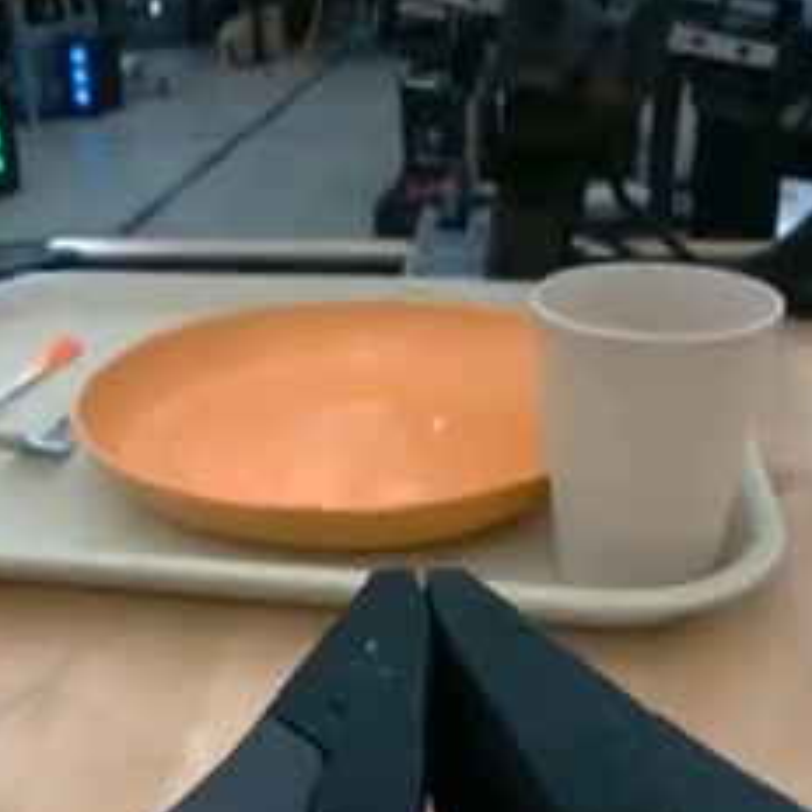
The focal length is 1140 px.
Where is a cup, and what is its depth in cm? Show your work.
Position in the image: (670, 491)
Endpoints: (544, 425), (754, 425)
Span in the image = 754 − 544 = 210 px
Real span ≈ 7.0 cm
Distance = focal length × real span ÷ span in the image = 1140 × 7.0 ÷ 210 = 38.0 cm
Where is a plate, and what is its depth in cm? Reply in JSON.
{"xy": [306, 425], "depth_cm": 55.7}
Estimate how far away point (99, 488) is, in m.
0.51
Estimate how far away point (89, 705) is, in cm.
37.7
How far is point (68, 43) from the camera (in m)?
5.65
